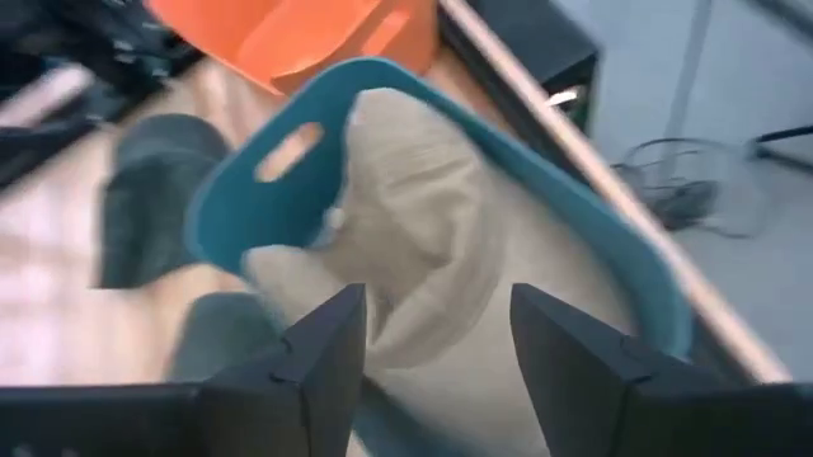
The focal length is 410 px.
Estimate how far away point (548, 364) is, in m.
0.085
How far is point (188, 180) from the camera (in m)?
0.411
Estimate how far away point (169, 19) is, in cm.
42.0
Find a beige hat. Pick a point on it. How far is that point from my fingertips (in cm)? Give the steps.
Where the fingertips would meet: at (444, 301), depth ≈ 10.9 cm
Beige hat: at (438, 235), depth ≈ 22.7 cm
Forward = object depth − fingertip depth = 22.7 − 10.9 = 11.8 cm
Right of the fingertips ≈ 0.9 cm
Down from the fingertips ≈ -1.6 cm
Straight-line distance = √(forward² + right² + down²) = √(11.8² + 0.9² + (-1.6)²) = 11.9 cm
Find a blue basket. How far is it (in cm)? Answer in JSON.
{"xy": [249, 213], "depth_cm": 31.7}
